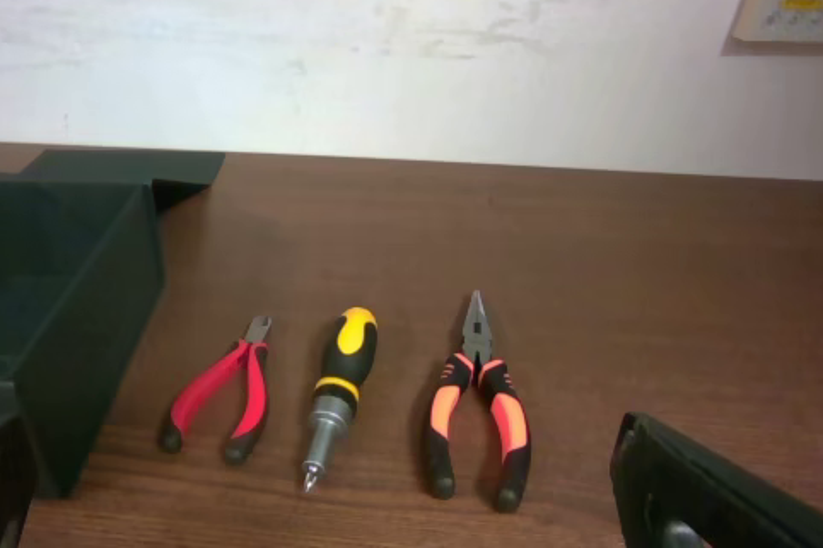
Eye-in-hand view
What is the distance that the fingertips are from the pliers at pixel 473,367? -> Approximately 246 mm
Is the yellow-and-black handle at pixel 352,349 rightward of where the gripper currently is? -> Yes
How much approach distance remains between the fingertips and the yellow-and-black handle at pixel 352,349? -> Approximately 188 mm
